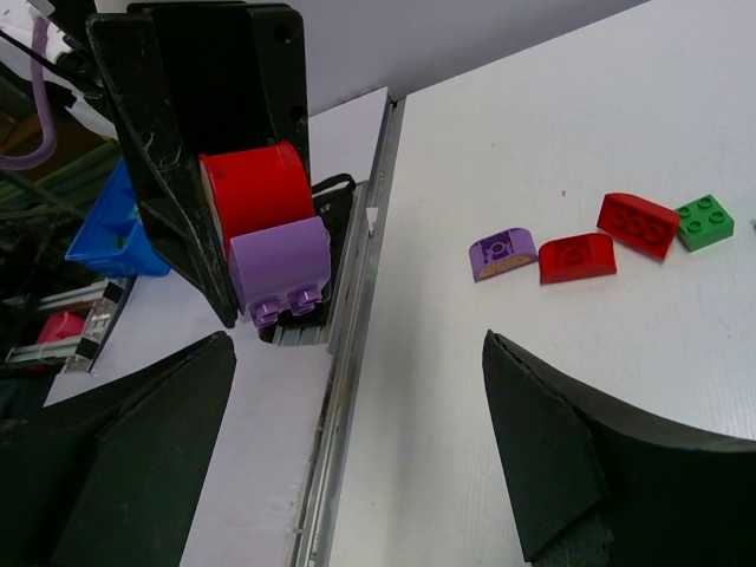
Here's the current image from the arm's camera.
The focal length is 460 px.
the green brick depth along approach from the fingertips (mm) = 182
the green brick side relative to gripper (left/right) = right
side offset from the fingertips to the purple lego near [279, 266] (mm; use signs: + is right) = -28
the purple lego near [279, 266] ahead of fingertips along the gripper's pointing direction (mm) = 24
